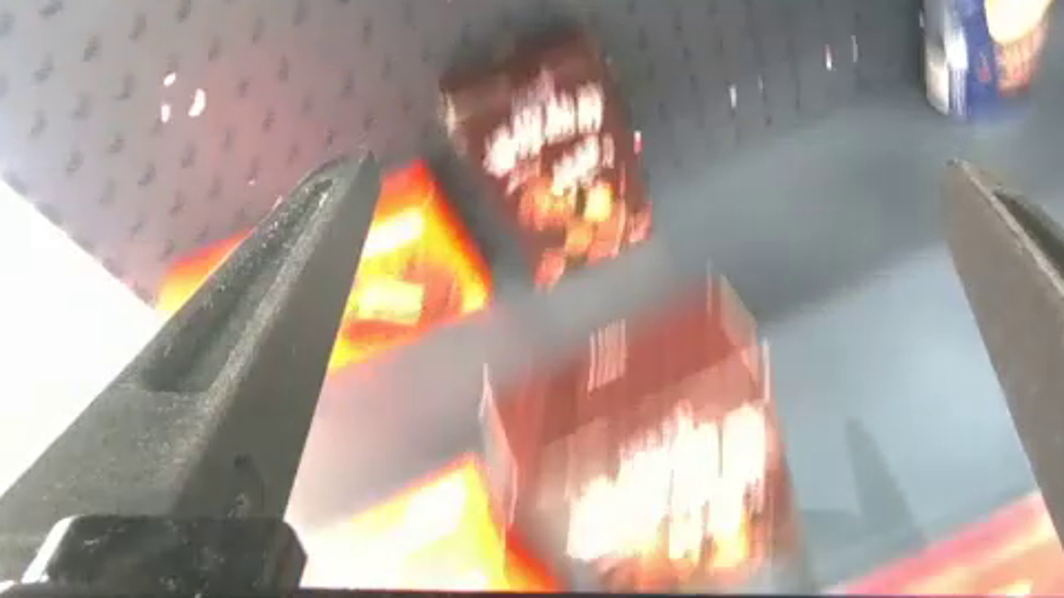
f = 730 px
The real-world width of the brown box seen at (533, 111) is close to 0.09 m.
